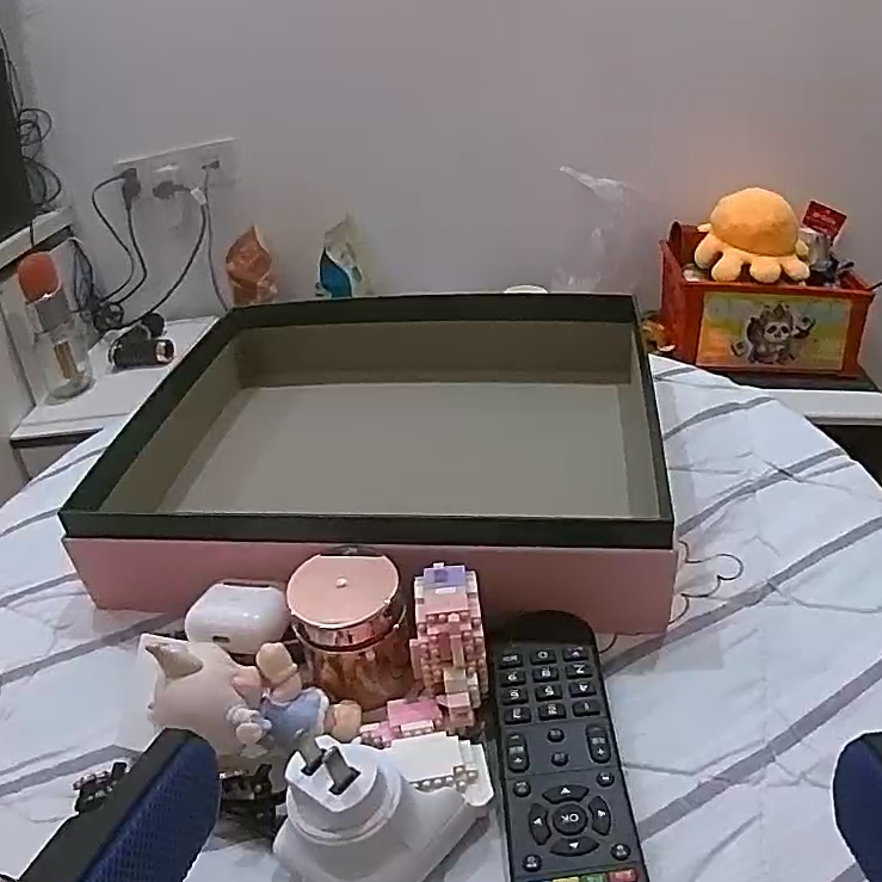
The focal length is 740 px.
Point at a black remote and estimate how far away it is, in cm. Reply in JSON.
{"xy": [579, 879], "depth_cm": 21.7}
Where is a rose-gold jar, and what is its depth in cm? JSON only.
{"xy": [346, 593], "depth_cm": 27.4}
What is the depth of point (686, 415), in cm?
44.9
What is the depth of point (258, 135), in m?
1.12
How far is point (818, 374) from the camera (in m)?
1.16
